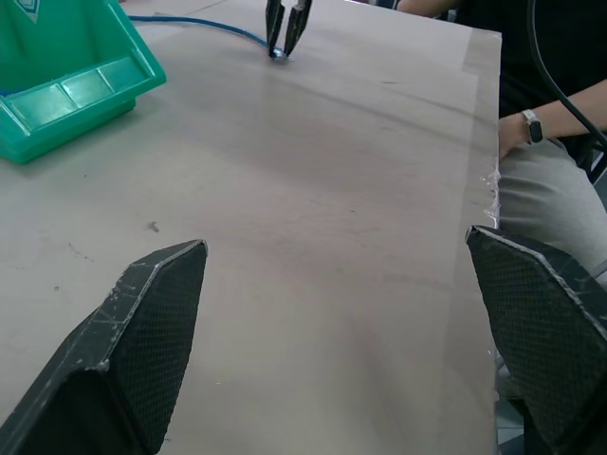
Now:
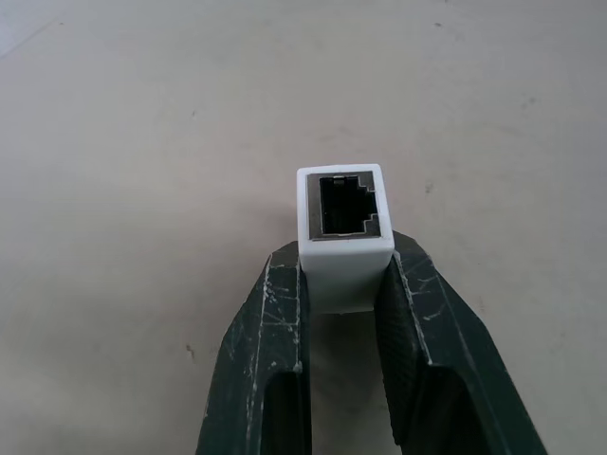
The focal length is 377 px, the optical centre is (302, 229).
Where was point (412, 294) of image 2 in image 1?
on the gripper
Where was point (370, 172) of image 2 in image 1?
moved
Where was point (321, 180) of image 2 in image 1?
moved
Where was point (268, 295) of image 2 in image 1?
on the gripper
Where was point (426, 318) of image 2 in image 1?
on the gripper
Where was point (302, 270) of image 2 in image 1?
on the gripper
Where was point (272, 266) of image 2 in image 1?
on the gripper
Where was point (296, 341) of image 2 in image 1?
on the gripper
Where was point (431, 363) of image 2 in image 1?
on the gripper
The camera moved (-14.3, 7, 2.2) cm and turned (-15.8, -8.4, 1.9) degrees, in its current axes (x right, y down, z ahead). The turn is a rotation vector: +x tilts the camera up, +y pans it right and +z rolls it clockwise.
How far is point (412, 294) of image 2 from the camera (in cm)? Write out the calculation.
In image 1: it moves with the camera, so can't triangulate
Depth ≈ 6.8 cm
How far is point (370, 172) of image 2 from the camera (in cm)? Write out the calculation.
In image 1: it moved, so can't triangulate
Depth ≈ 8.2 cm
